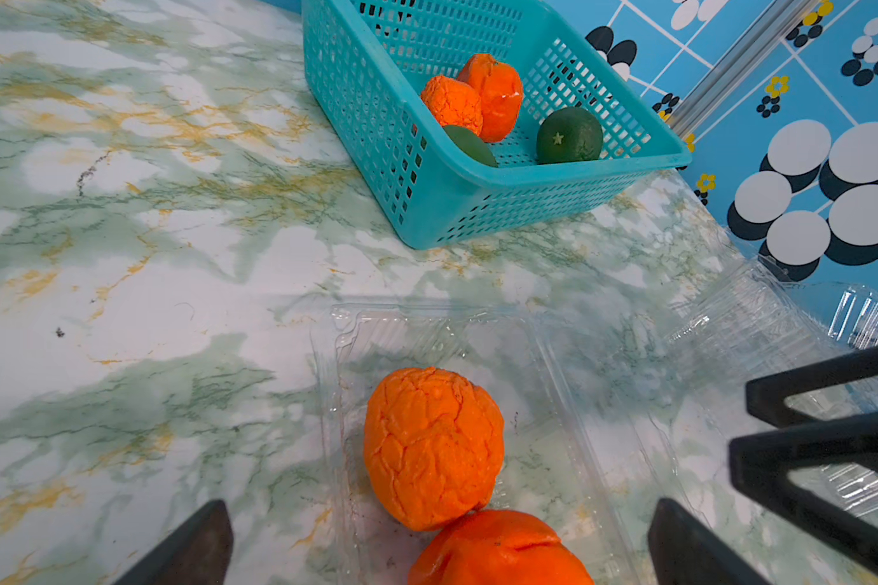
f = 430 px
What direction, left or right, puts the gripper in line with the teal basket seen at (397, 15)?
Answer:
left
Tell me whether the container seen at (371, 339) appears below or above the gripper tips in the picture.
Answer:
above
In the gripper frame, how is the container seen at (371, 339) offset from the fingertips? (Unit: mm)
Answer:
38mm to the left, then 63mm down, then 161mm forward
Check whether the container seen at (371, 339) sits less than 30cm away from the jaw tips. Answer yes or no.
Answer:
yes
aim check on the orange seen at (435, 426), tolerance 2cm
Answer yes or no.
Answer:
no
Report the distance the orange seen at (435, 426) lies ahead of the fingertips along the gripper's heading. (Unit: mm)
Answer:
about 79mm
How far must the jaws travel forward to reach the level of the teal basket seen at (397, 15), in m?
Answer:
about 0.41m
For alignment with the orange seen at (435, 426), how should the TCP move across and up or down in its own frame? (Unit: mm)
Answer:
1mm to the right, then 51mm down
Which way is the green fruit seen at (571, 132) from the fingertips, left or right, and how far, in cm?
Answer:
15cm to the right
